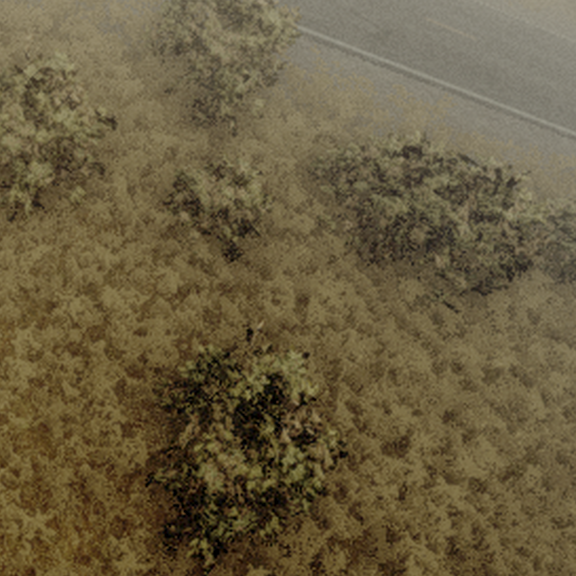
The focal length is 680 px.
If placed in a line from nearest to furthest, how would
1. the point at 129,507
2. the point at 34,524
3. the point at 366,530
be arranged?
the point at 34,524
the point at 129,507
the point at 366,530

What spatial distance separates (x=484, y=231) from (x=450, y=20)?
540 inches

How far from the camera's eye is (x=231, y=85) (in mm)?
14308

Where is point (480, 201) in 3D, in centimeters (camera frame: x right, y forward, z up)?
(379, 1491, 193)

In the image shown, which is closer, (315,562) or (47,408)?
(47,408)

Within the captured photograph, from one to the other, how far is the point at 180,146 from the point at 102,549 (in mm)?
8384

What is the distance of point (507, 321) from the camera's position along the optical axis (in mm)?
16914

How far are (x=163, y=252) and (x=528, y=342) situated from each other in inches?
346

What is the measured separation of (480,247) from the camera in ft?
49.8

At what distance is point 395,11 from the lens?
23.9 m

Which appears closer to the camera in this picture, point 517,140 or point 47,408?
point 47,408

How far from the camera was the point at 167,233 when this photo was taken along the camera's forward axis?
13.9 meters

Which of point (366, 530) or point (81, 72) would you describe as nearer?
point (366, 530)

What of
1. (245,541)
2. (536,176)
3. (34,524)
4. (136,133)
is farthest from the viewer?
(536,176)

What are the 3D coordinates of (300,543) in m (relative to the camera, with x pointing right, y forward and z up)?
(0.02, 11.98, -3.84)

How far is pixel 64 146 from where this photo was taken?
11.1 metres

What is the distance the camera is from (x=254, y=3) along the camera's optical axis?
1414 centimetres

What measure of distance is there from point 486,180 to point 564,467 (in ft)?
19.6

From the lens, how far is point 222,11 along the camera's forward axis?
1442 centimetres

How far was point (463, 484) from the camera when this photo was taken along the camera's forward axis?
561 inches

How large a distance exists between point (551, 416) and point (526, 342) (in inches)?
70.9

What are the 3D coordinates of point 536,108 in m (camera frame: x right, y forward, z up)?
(8.32, 24.67, 6.39)

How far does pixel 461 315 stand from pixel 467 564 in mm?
5374
